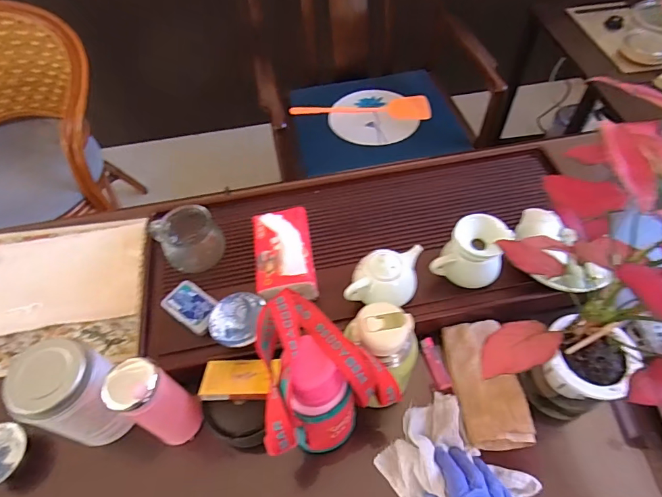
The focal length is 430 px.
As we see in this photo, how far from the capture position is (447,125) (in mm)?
1326

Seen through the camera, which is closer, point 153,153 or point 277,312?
point 277,312

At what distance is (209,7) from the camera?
6.736 feet

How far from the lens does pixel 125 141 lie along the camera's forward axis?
2.26 meters

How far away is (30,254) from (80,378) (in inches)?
15.30

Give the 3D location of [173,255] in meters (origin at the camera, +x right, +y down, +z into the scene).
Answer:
(-0.245, 0.011, 0.662)

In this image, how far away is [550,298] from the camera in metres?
0.63

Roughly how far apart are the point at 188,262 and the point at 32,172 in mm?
955

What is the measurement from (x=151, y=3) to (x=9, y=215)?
1270mm

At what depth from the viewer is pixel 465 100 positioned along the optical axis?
4.826ft

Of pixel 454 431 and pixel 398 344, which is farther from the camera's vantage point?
pixel 454 431

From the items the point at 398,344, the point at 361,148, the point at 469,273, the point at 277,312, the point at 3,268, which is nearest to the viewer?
the point at 277,312

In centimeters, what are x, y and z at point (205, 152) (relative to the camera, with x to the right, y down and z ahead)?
(-64.3, -49.0, 218.7)

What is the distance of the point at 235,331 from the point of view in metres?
0.62

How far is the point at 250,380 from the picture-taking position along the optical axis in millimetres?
554

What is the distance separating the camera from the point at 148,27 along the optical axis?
203.2 cm

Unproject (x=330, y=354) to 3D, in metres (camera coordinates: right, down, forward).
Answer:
(0.000, 0.108, 0.433)

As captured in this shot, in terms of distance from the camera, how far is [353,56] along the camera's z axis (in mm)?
1439

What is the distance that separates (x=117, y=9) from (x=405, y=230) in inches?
76.16

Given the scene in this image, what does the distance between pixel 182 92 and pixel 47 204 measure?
3.913 feet

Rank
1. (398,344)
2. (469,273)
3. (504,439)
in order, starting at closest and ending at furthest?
(398,344) < (504,439) < (469,273)

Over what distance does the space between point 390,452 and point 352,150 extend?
2.945 feet

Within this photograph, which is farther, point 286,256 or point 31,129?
point 31,129
